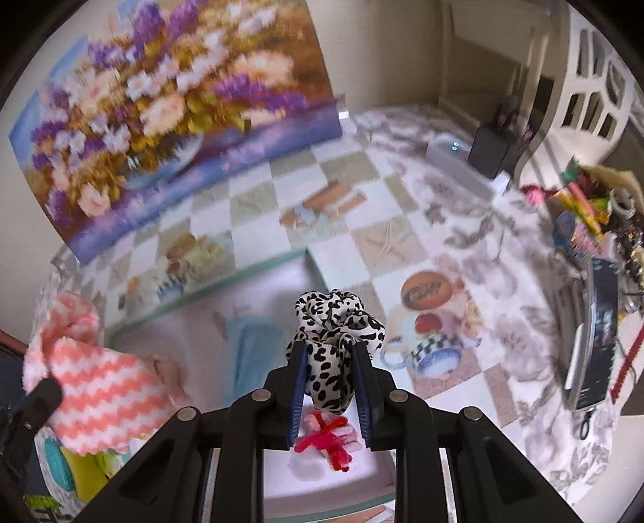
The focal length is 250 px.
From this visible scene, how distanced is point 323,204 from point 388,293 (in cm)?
13.2

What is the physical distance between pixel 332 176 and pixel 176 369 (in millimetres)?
298

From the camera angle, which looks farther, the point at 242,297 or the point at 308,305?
the point at 242,297

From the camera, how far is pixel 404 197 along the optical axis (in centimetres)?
27.1

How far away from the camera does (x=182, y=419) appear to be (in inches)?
2.38

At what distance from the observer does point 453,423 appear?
0.067m

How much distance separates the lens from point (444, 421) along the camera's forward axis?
6.8 centimetres

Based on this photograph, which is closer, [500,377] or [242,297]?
[500,377]

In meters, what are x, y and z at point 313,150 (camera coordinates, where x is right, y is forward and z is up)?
(-0.019, 0.330, 0.199)

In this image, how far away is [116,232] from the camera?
33.2 centimetres

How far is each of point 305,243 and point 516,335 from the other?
0.244m

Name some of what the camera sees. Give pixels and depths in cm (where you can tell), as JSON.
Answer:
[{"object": "leopard-print scrunchie", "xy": [336, 330], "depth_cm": 13.5}, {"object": "blue cloth", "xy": [253, 346], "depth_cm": 22.5}, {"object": "phone", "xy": [591, 333]}]

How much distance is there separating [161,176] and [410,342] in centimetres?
41.3

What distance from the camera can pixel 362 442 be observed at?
6.86 inches

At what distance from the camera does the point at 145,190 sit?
0.305m

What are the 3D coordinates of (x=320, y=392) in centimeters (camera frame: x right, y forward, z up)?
(-0.3, 11.2, -5.3)

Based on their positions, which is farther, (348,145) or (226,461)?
(348,145)

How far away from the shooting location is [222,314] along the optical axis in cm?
24.2
